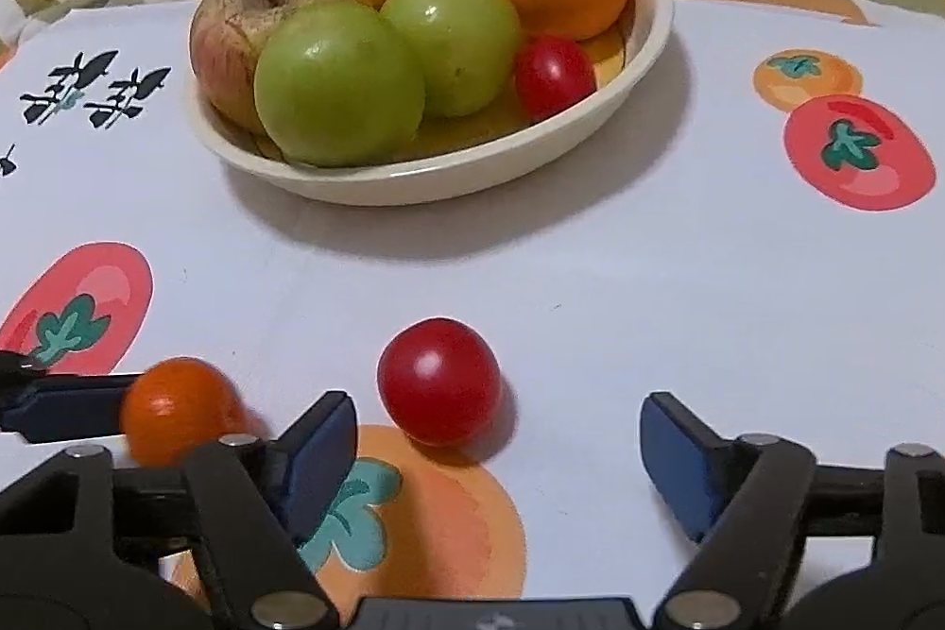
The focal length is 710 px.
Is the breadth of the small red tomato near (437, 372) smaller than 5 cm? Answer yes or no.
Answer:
Yes.
